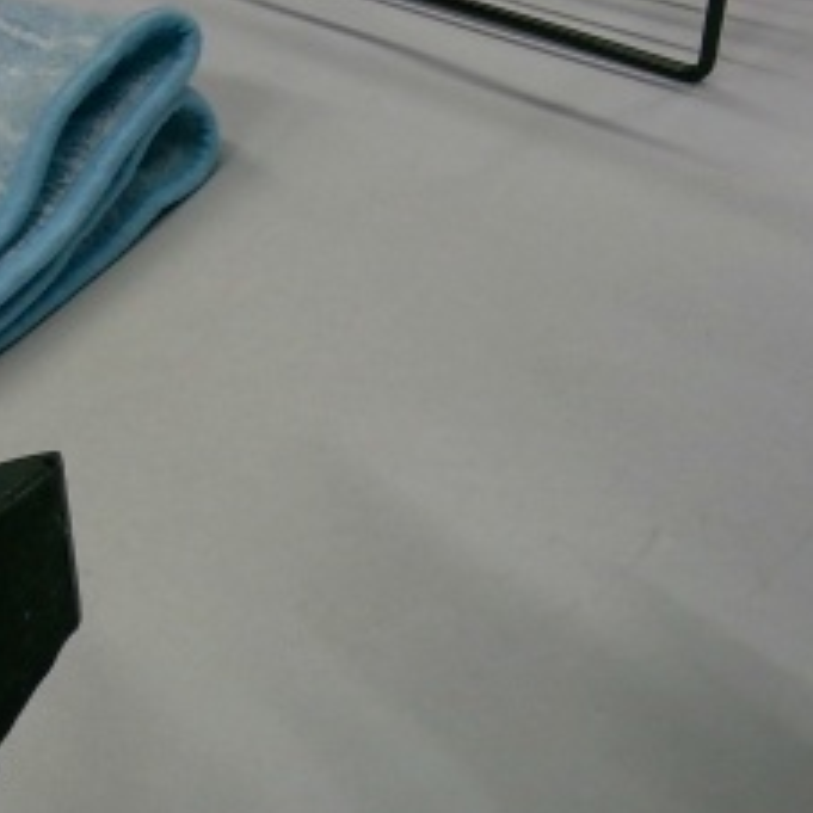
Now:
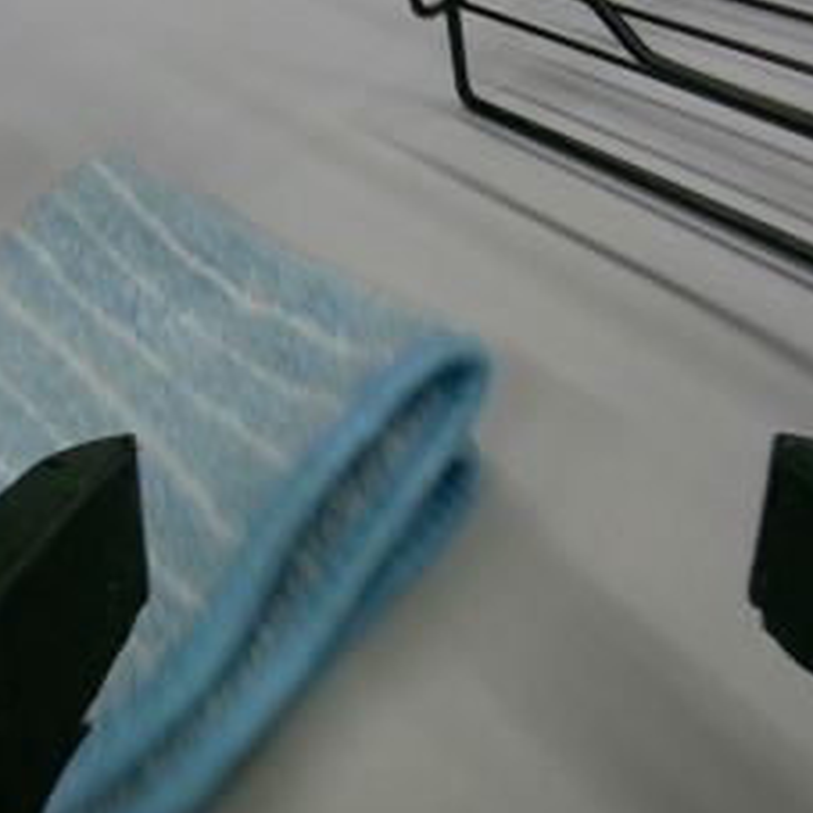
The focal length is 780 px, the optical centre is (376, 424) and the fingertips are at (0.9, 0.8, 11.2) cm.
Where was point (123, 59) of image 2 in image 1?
out of view
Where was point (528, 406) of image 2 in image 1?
[256, 113]
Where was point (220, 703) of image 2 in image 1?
[15, 248]
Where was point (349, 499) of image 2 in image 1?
[104, 120]
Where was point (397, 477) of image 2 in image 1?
[137, 104]
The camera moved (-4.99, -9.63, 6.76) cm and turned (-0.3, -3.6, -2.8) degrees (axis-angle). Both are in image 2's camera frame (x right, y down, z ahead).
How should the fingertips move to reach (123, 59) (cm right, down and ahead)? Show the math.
Same point in image 1: out of view, so can't triangulate
Depth ≈ 29.6 cm
Right of the camera ≈ -9.7 cm
Down from the camera ≈ -14.0 cm
From the fingertips = (right, down, depth) − fingertips = (-9.7, -14.0, 29.6) − (0.9, 0.8, 11.2) = (-10.6, -14.8, 18.4) cm
If I closed now, would that point be between the fingertips? no
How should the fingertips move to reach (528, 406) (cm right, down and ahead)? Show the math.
Same point in image 1: (256, 113)
Lens distortion: small
Without the rotation = (256, 113) rotated by (0.3, 3.6, 2.8) degrees = (321, 106)
Shift in y = 106 − 406 = -300 px
Pixels from centre = 106 − 424 = -318 px
Depth = (focal length × move down − pixels from centre × move ahead) / shift = (780 × (-9.63) − (-318) × 6.76) / (-300) = (-7511.4 − (-2149.68)) / (-300) = -5361.72 / (-300) = 17.9 cm
Right of the camera = (x − centre x) × depth / focal length = (528 − 376) × 17.9 / 780 = 3.5 cm
Down from the camera = (y − centre y) × depth / focal length = (406 − 424) × 17.9 / 780 = -0.4 cm
From the fingertips = (right, down, depth) − fingertips = (3.5, -0.4, 17.9) − (0.9, 0.8, 11.2) = (2.6, -1.2, 6.7) cm
If I closed now, would that point be between the fingertips? no
